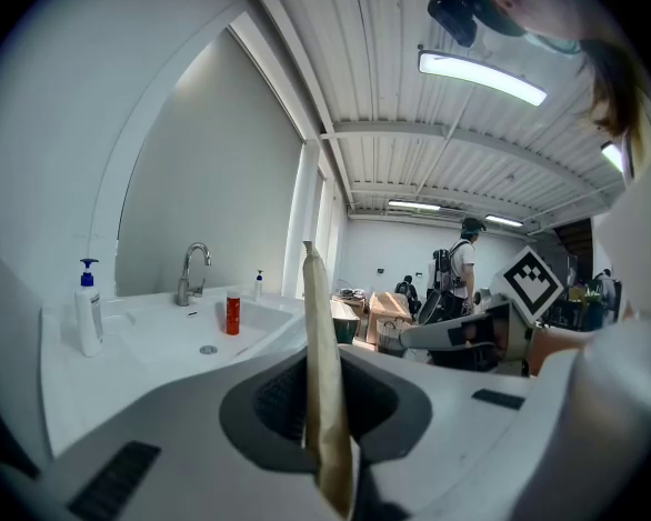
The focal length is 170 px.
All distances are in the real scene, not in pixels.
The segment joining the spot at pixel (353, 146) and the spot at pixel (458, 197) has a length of 255 cm.
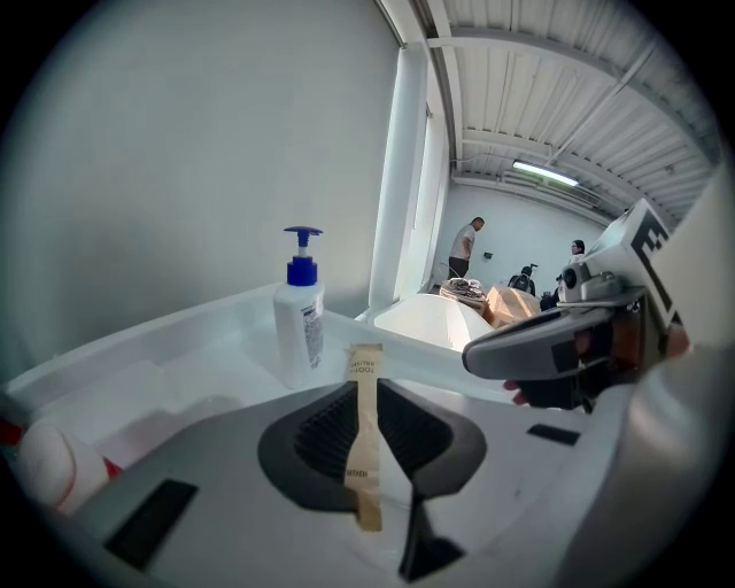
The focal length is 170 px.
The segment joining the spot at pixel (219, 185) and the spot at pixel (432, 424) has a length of 47 cm.
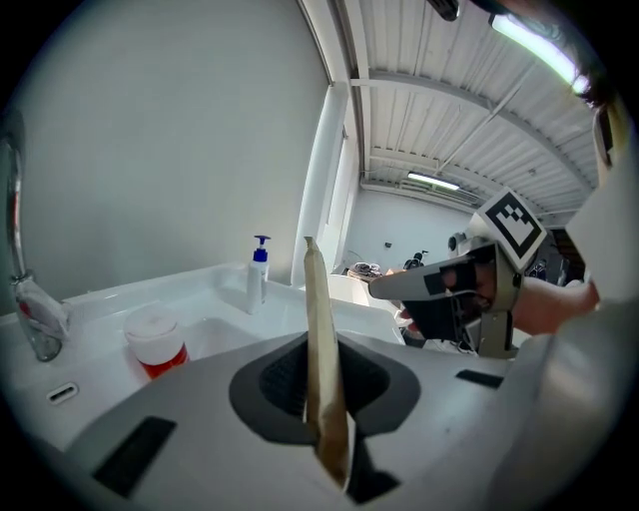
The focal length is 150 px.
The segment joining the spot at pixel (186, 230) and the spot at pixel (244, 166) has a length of 34 cm.
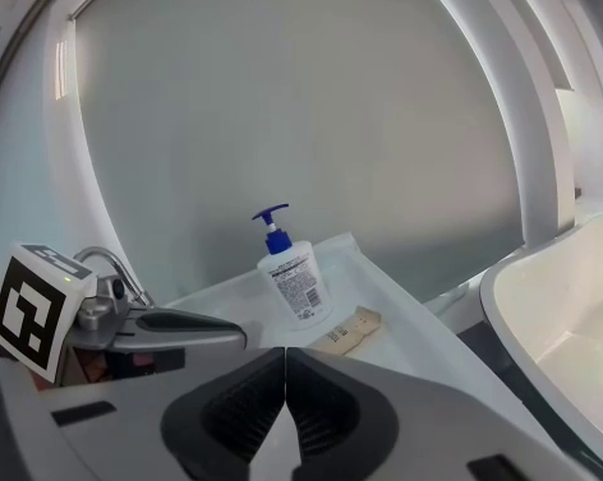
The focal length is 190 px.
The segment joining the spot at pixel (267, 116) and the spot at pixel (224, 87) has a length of 16 cm.
